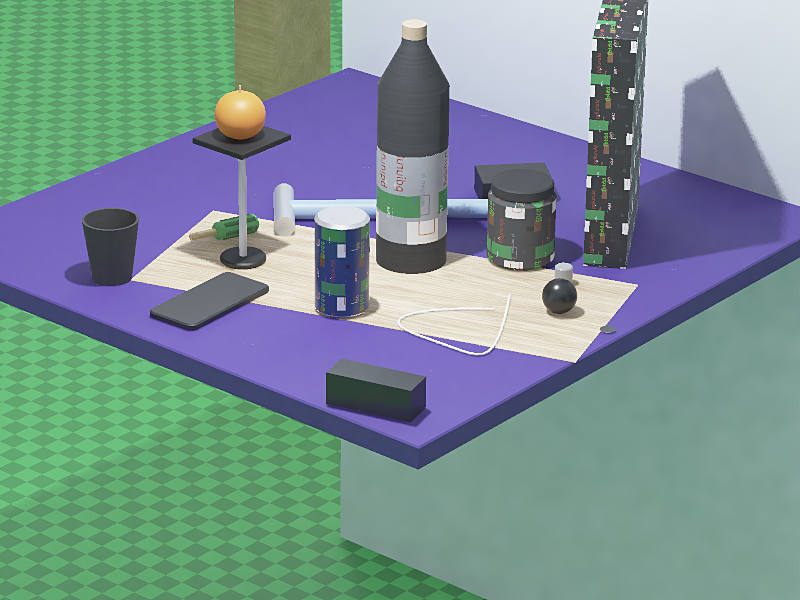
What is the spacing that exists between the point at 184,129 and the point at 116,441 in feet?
4.62

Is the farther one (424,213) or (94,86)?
(94,86)

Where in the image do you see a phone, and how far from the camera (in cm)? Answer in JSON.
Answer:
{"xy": [209, 301], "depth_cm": 361.7}

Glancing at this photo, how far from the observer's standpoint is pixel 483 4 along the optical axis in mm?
4172

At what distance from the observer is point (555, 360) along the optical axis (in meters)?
3.50

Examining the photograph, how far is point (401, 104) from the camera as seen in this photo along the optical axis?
3626 millimetres

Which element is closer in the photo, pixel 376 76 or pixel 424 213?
pixel 424 213

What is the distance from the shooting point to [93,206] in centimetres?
390.0

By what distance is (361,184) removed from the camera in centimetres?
397.7

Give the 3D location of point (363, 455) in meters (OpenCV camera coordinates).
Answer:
(-0.056, 0.239, 4.621)

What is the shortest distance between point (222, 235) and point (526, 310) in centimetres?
42.2

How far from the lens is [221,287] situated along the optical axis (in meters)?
3.65

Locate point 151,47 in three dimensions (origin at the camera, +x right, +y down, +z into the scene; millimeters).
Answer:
(-555, -564, 6722)

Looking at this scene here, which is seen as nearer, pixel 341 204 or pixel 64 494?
pixel 341 204

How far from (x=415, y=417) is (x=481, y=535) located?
1.17 meters

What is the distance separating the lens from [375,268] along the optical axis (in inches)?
146.89

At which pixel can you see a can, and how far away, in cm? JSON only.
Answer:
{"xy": [341, 262], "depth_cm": 356.2}

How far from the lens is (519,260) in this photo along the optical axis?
146.35 inches

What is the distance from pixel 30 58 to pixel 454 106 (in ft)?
8.47
